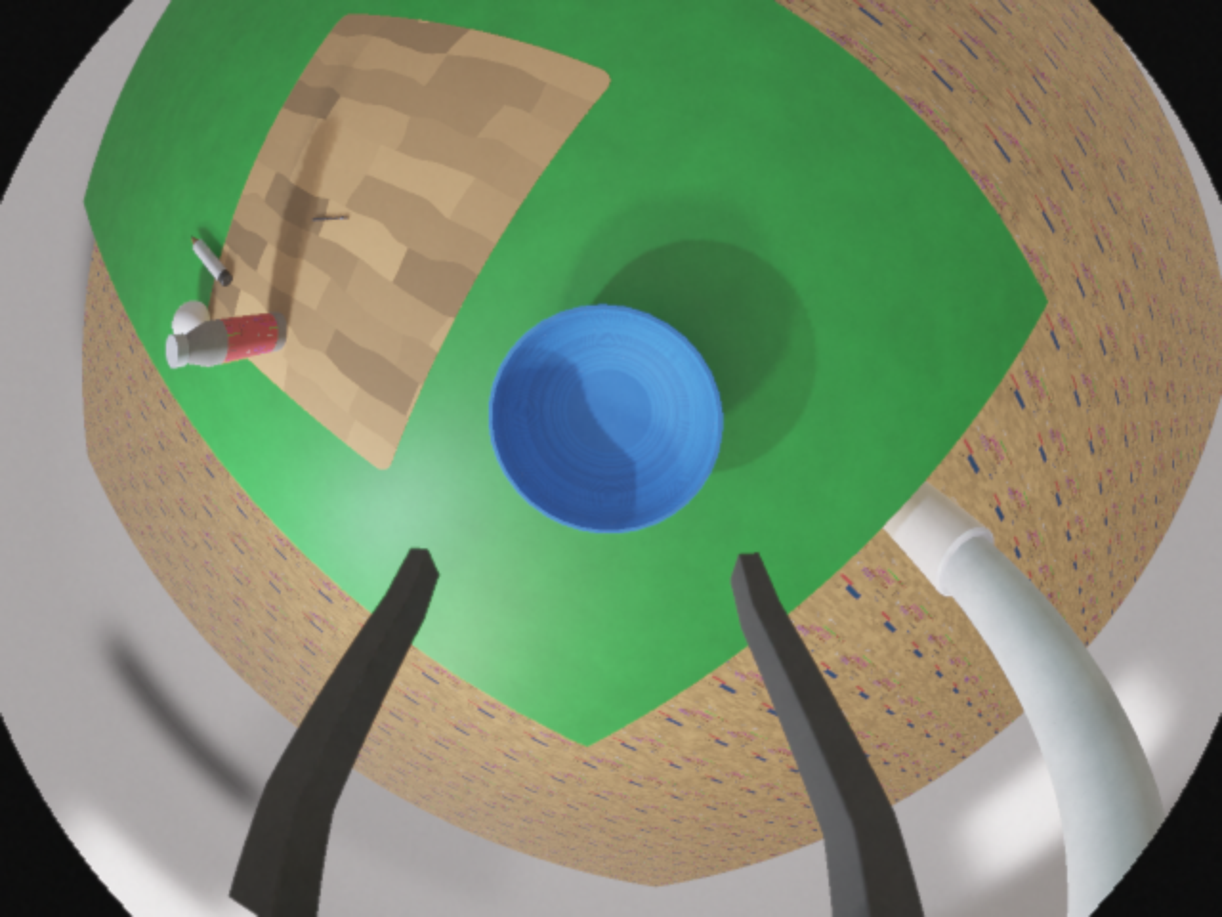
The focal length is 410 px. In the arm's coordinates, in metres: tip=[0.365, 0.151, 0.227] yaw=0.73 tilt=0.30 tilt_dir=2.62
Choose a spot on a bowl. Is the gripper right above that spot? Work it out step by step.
Bowl: pixel (606, 419)
Where the gripper would land: (626, 413)
Gap right in the picture ~ -0.016 m
Gap up in the picture ~ -0.006 m
Picture right, in the arm's axes = (cos(yaw), sin(yaw)) = (cos(0.73), sin(0.73)) = (0.745, 0.667)
Picture up, in the arm's axes = (-sin(yaw), cos(yaw)) = (-0.667, 0.745)
Move = gap right * picture right + gap up * picture up = -0.016 * (0.745, 0.667) + (-0.006) * (-0.667, 0.745) = (-0.008, -0.015) m
Goal = tip + move = (0.365, 0.151) + (-0.008, -0.015) = (0.357, 0.136) m
Distance to move = sqrt((-0.008)**2 + (-0.015)**2) = 0.017 m
Lined up (within 0.02 m)? 0.017 < 0.02, so yes
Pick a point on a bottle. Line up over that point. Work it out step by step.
Bottle: pixel (228, 341)
Where the gripper would land: (626, 413)
Gap right in the picture ~ -0.363 m
Gap up in the picture ~ 0.092 m
Picture right, in the arm's axes = (cos(yaw), sin(yaw)) = (cos(0.73), sin(0.73)) = (0.745, 0.667)
Picture up, in the arm's axes = (-sin(yaw), cos(yaw)) = (-0.667, 0.745)
Move = gap right * picture right + gap up * picture up = -0.363 * (0.745, 0.667) + 0.092 * (-0.667, 0.745) = (-0.332, -0.174) m
Goal = tip + move = (0.365, 0.151) + (-0.332, -0.174) = (0.033, -0.023) m
Distance to move = sqrt((-0.332)**2 + (-0.174)**2) = 0.375 m
Lined up to begin with (within 0.02 m)? 0.375 >= 0.02, so no
